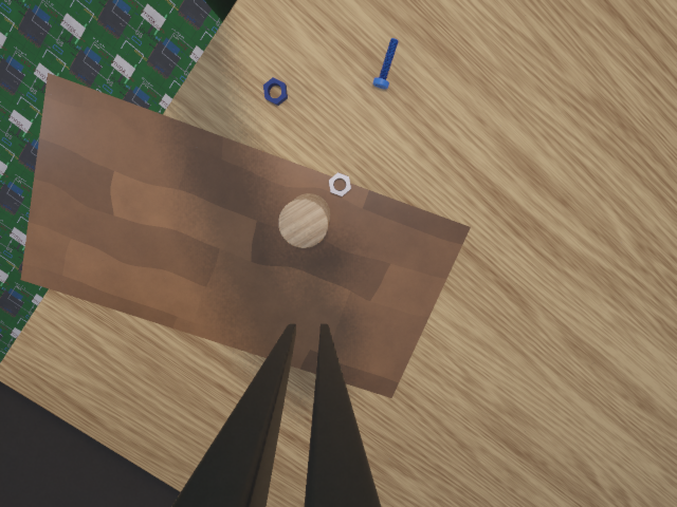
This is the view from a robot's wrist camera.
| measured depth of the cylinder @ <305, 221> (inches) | 15.2 |
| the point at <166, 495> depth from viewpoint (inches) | 22.4 |
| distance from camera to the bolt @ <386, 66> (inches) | 15.9 |
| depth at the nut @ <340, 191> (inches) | 17.3 |
